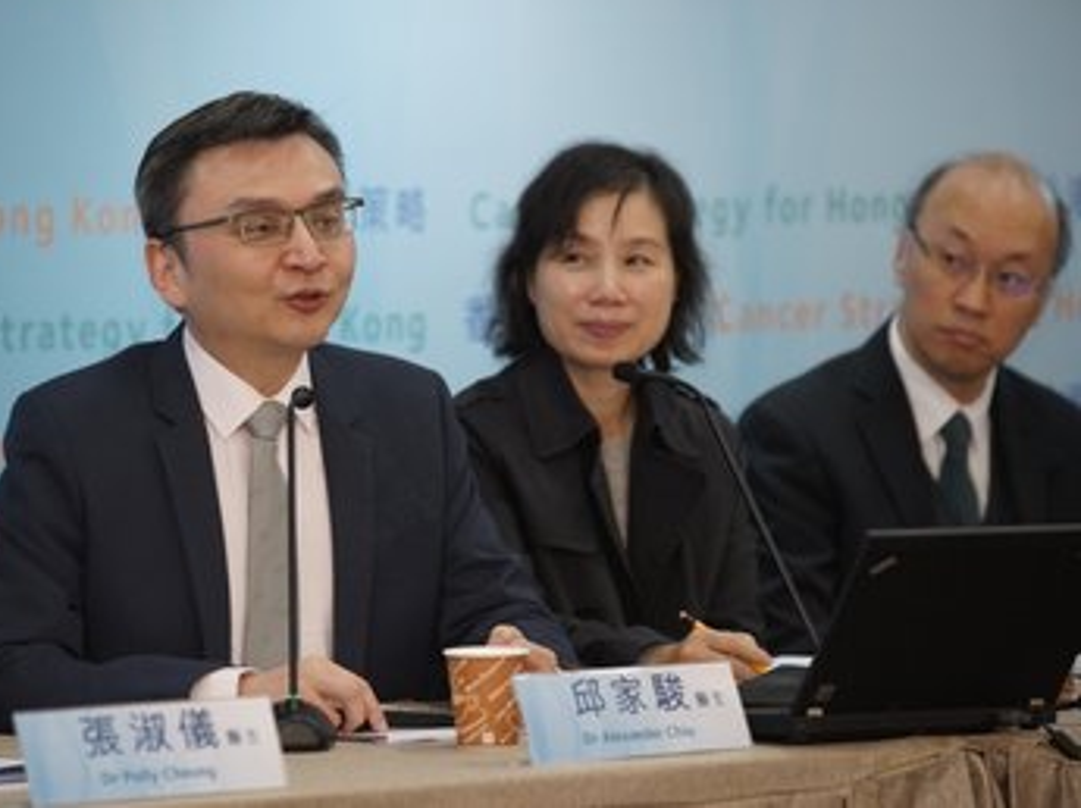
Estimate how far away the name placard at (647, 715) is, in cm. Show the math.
Edge pixels: (522, 721), (742, 704)
True size across the view ≈ 20.0 cm
Size in pixels = √((742 - 522)² + (721 - 704)²) = 221 px
Focal length ≈ 6950 px
Depth = focal length × true size / size in pixels = 6950 × 20.0 / 221 = 629.0 cm
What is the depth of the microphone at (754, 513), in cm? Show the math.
Edge pixels: (617, 365), (819, 646)
True size across the view ≈ 34.1 cm
Size in pixels = √((819 - 617)² + (646 - 365)²) = 346 px
Depth = focal length × true size / size in pixels = 6950 × 34.1 / 346 = 685.0 cm
